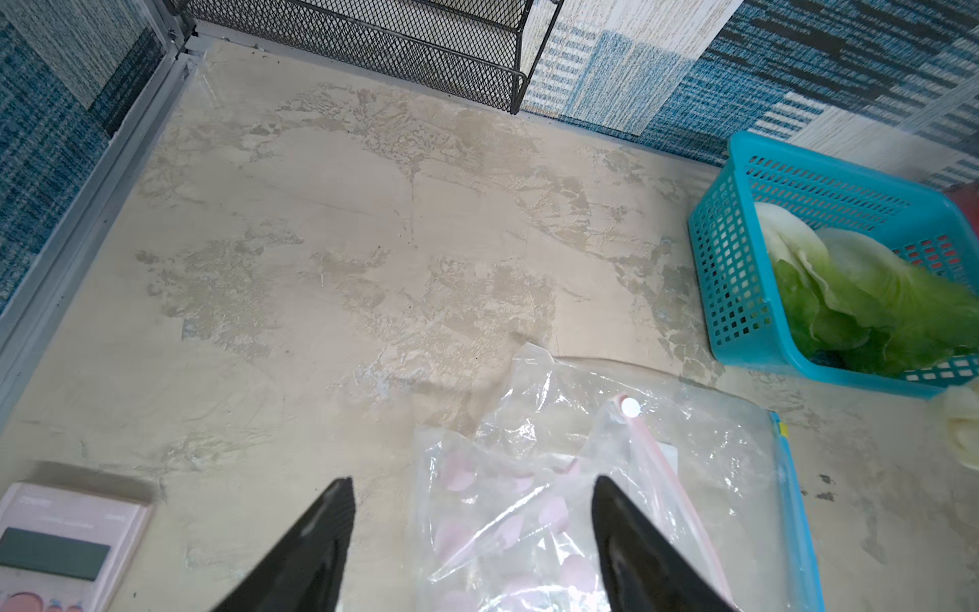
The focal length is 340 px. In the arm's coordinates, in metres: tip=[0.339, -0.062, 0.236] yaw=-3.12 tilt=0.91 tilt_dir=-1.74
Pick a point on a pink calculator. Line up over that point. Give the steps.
Pink calculator: pixel (69, 534)
Spot straight below the gripper: (412, 471)
Error right in the image ≈ -0.219 m
Error up in the image ≈ -0.032 m
Image right, in the arm's axes = (cos(yaw), sin(yaw)) = (cos(-3.12), sin(-3.12)) = (-1.000, -0.022)
Image up, in the arm's axes = (-sin(yaw), cos(yaw)) = (0.022, -1.000)
Move = error right × image right + error up × image up = -0.219 × (-1.000, -0.022) + (-0.032) × (0.022, -1.000) = (0.218, 0.037) m
Goal = tip + move = (0.339, -0.062) + (0.218, 0.037) = (0.557, -0.025) m
Distance to move = √(0.218² + 0.037²) = 0.221 m
Lined up to begin with (within 0.02 m)? 0.221 ≥ 0.02, so no
